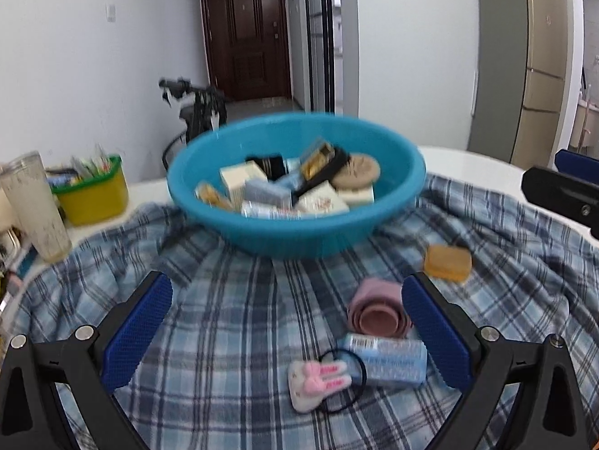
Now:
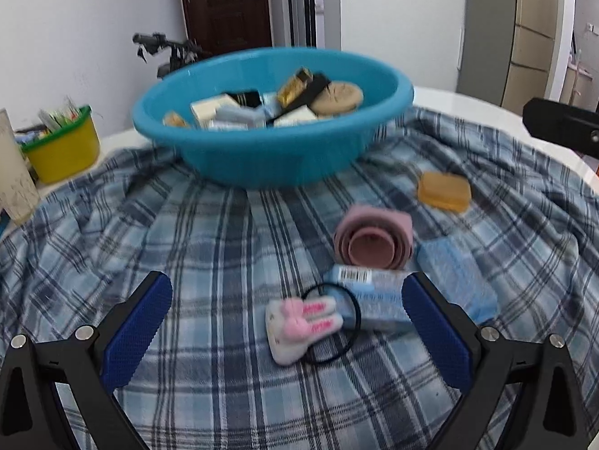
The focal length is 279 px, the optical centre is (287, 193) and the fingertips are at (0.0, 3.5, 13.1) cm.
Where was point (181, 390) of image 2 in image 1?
[213, 429]
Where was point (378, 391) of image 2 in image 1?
[377, 435]
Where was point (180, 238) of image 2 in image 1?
[213, 301]
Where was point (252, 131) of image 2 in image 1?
[280, 219]
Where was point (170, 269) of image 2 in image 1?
[205, 329]
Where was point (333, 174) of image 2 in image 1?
[350, 246]
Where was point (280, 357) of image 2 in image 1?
[300, 407]
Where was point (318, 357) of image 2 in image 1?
[330, 407]
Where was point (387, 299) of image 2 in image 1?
[389, 363]
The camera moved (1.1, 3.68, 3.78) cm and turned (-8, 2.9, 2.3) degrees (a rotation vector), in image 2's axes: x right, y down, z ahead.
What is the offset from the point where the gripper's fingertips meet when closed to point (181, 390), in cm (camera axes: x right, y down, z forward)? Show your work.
In image 1: (213, 429)
Lens distortion: too large to triangulate
Estimated depth ≈ 14.4 cm
Right of the camera ≈ -7.2 cm
Down from the camera ≈ 13.3 cm
From the fingertips = (right, down, depth) - fingertips = (-7.2, 13.3, 14.4) - (0.0, 3.5, 13.1) = (-7.2, 9.8, 1.3) cm
Between the fingers? no
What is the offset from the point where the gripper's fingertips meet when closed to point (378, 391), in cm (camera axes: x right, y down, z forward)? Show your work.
In image 1: (377, 435)
Lens distortion: too large to triangulate
Estimated depth ≈ 13.8 cm
Right of the camera ≈ 5.9 cm
Down from the camera ≈ 12.7 cm
From the fingertips = (right, down, depth) - fingertips = (5.9, 12.7, 13.8) - (0.0, 3.5, 13.1) = (5.9, 9.2, 0.7) cm
Between the fingers? no
